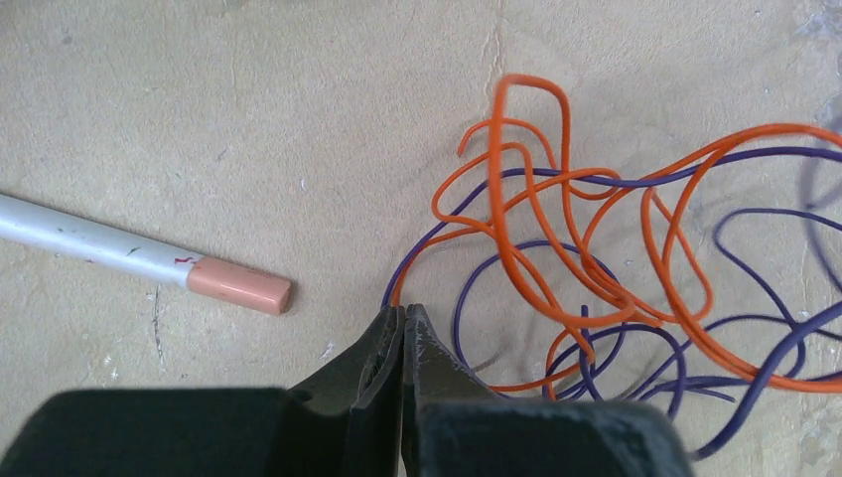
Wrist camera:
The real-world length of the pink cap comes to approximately three centimetres.
